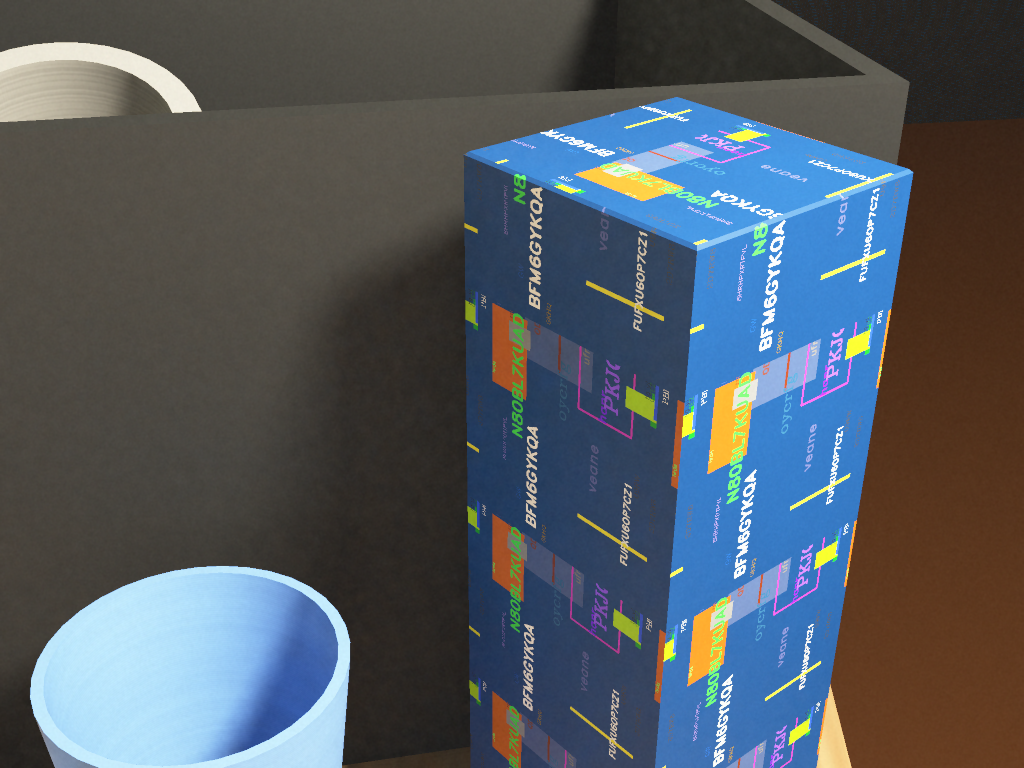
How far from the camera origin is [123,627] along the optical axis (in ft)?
1.143

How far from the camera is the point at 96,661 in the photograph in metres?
0.343

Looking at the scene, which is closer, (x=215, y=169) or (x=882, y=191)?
(x=882, y=191)

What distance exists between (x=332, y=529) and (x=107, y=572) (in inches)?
2.57

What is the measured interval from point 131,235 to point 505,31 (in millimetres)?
293

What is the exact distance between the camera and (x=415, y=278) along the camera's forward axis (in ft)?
1.160

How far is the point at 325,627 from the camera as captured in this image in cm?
34.1

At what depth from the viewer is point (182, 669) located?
0.363 m

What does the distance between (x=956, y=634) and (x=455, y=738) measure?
1.677 meters

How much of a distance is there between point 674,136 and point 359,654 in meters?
0.196

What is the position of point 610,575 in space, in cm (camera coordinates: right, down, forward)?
(2.3, 4.5, 30.5)

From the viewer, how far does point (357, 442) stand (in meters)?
0.374

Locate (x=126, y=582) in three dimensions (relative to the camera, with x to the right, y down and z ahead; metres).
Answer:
(-0.112, 0.058, 0.380)

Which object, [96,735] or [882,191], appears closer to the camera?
[882,191]

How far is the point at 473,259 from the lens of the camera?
0.308 metres

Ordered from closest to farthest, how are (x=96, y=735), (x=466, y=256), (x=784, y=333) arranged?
(x=784, y=333), (x=466, y=256), (x=96, y=735)

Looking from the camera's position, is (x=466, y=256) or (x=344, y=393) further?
(x=344, y=393)

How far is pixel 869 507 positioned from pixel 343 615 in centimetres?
196.0

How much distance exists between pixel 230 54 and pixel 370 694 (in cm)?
29.0

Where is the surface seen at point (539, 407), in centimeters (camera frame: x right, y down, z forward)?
(0.6, 0.5, 30.6)

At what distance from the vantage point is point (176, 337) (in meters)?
0.347

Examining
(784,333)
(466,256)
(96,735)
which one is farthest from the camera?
(96,735)

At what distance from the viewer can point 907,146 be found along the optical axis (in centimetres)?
392.8
